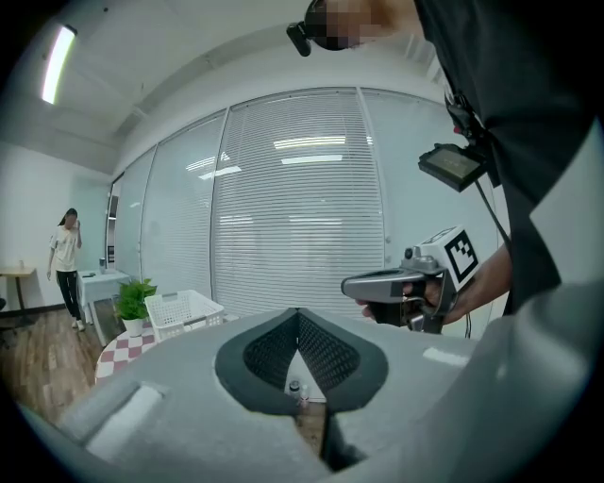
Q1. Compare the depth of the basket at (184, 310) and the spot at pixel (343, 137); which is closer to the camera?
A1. the basket at (184, 310)

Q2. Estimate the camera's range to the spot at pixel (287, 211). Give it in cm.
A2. roughly 84.3cm

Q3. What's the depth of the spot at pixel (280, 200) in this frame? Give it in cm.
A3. roughly 85.3cm

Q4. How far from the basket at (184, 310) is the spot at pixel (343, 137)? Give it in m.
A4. roughly 1.407m

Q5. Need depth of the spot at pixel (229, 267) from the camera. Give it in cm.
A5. roughly 88.3cm

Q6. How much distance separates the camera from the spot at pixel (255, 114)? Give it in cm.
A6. roughly 93.0cm

